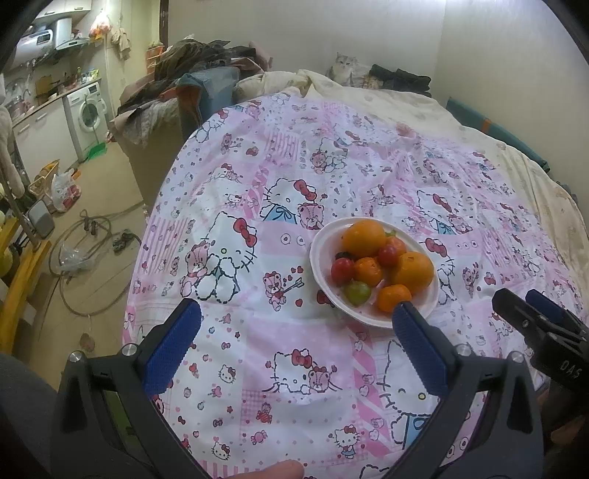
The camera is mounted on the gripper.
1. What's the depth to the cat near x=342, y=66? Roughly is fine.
approximately 106 centimetres
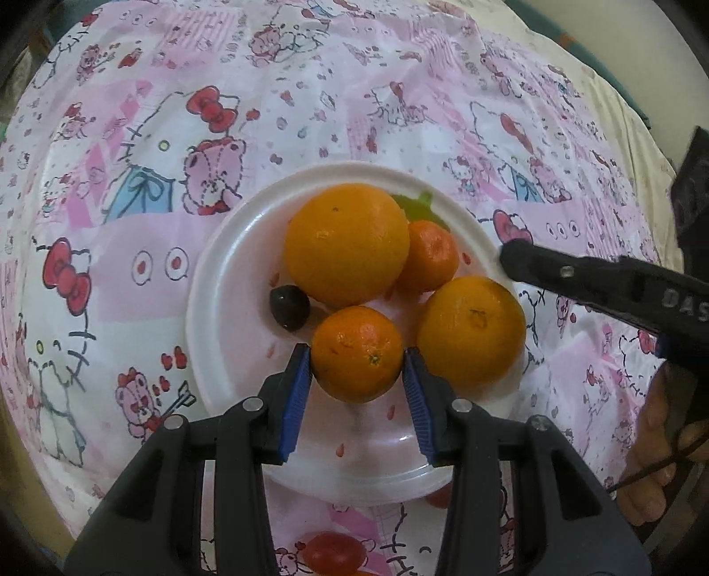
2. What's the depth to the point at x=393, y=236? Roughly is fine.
approximately 12 centimetres
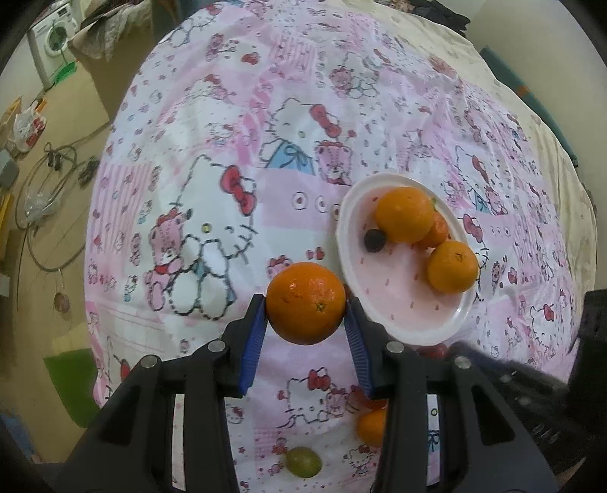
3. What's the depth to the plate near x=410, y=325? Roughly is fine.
approximately 21 centimetres
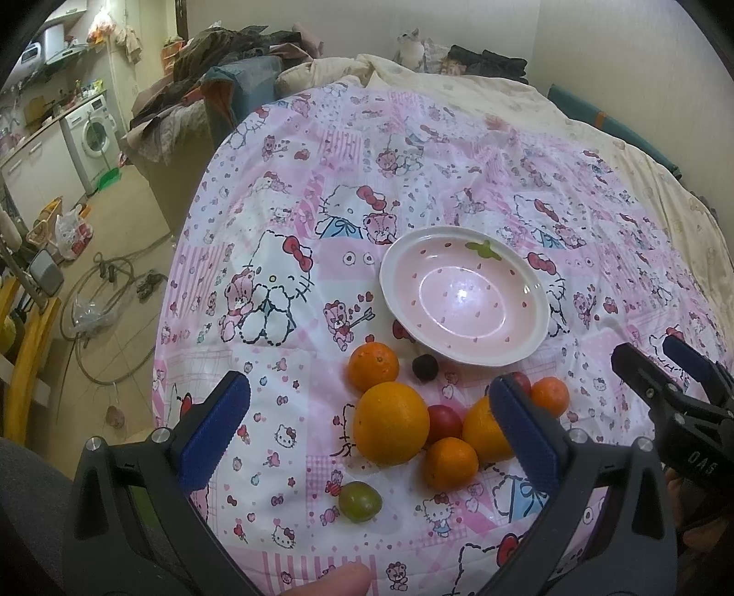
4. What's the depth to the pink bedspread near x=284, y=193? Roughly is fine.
approximately 37 centimetres
